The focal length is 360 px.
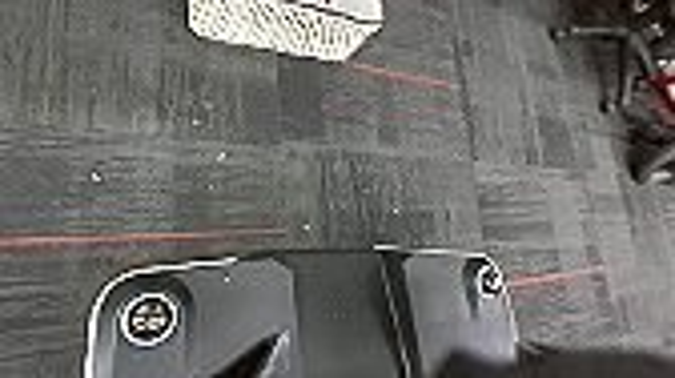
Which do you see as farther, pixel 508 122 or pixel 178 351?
pixel 508 122

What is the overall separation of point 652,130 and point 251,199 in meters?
1.982

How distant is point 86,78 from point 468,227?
996 mm

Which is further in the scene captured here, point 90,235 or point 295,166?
point 295,166

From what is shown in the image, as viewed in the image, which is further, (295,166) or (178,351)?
(295,166)

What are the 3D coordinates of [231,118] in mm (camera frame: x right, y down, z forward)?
(-222, -175, 784)

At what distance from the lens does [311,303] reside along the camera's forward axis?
54.0cm

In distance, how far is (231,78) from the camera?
80.2 cm

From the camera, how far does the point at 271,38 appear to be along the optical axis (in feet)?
2.685

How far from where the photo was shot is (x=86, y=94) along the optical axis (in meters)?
0.659

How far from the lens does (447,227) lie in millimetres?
1031

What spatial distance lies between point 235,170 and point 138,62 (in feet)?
0.927

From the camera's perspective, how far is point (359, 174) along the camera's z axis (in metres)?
0.921

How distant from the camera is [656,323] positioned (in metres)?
1.453

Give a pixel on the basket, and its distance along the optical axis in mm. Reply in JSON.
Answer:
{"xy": [287, 22], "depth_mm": 771}

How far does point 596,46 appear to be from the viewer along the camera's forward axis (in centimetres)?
171.1

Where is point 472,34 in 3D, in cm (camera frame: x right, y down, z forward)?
(49.0, -58.0, 126.2)

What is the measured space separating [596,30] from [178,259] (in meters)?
1.815
